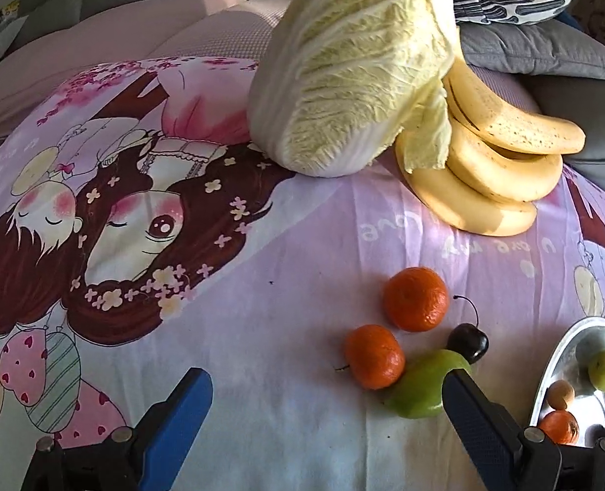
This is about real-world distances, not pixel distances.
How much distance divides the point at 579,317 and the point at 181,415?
315 mm

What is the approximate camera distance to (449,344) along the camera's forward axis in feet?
0.561

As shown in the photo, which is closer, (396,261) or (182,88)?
(396,261)

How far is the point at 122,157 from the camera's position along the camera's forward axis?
230 mm

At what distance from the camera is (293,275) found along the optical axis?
19.1 cm

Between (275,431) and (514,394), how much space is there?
169mm

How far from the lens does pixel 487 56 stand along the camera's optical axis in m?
0.367

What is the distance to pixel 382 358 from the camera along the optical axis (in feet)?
0.466

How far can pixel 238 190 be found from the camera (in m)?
0.224

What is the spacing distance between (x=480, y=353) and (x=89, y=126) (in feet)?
1.353

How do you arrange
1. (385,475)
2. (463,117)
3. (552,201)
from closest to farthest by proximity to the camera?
1. (385,475)
2. (463,117)
3. (552,201)

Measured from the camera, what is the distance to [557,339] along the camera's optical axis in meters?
0.177

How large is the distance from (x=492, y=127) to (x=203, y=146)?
0.230m

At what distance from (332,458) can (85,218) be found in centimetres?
25.2

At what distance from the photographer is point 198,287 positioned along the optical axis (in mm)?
183

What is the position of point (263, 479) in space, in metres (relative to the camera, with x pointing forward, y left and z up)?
(0.128, 0.024, -0.126)

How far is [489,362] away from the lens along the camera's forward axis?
170 mm

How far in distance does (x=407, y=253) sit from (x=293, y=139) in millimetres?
111

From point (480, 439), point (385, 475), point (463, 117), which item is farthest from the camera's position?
point (463, 117)

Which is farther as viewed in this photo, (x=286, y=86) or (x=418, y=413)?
(x=286, y=86)

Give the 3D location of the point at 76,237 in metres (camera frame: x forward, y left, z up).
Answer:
(0.195, 0.182, 0.014)

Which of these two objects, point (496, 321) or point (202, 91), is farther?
point (202, 91)

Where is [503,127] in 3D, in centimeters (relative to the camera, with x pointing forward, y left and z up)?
(17.4, -14.2, 9.3)
